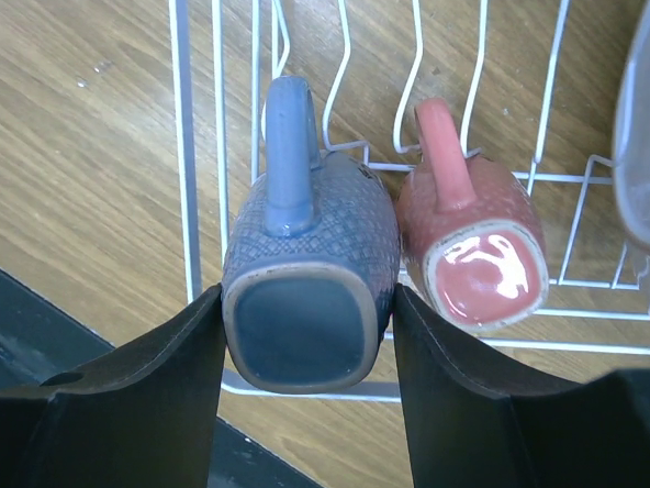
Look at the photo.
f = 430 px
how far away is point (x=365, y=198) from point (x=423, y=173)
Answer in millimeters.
59 millimeters

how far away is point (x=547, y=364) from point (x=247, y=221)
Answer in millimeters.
260 millimeters

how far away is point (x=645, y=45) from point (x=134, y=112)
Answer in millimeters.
257 millimeters

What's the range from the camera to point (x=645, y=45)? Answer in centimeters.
17 centimeters

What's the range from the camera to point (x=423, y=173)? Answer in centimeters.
19 centimeters

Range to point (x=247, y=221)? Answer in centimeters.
13 centimeters

